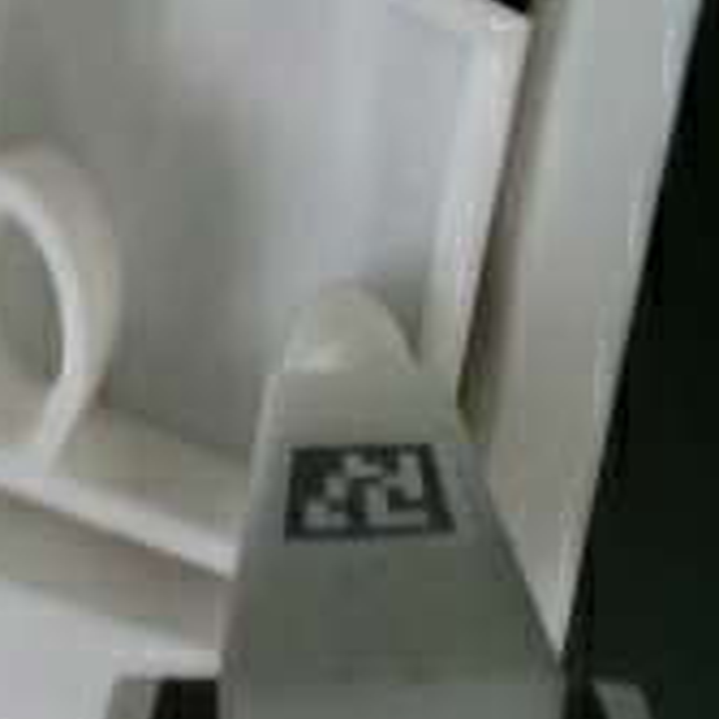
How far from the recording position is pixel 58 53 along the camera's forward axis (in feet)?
0.465

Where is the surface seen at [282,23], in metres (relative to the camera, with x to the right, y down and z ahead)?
(-0.016, -0.040, 0.144)

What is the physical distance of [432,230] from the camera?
0.501 ft

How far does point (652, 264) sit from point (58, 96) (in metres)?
0.133

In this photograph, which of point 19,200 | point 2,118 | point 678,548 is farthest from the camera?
point 678,548

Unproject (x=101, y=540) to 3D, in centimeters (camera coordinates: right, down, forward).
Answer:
(-5.3, 2.1, 13.8)

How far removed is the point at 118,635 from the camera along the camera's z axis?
0.132 metres

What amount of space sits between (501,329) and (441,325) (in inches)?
0.50

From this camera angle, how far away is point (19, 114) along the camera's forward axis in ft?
0.470

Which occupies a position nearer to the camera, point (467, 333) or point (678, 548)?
point (467, 333)

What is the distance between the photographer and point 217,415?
0.510ft

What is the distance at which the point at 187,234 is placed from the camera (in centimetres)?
14.9

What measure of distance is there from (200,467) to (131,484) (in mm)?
16

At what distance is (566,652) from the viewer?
0.171 metres

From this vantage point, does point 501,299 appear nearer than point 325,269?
Yes

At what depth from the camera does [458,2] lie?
0.123 meters

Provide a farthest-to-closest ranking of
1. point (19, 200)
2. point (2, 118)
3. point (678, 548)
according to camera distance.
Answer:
point (678, 548)
point (2, 118)
point (19, 200)

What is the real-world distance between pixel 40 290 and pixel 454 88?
0.307 feet

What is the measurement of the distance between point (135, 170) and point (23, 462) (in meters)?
0.042

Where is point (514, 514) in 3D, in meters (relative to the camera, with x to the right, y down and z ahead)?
(0.030, 0.017, 0.133)

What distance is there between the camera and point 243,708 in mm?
62

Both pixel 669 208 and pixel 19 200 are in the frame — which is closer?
pixel 19 200

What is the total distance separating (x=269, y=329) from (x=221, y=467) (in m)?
0.021
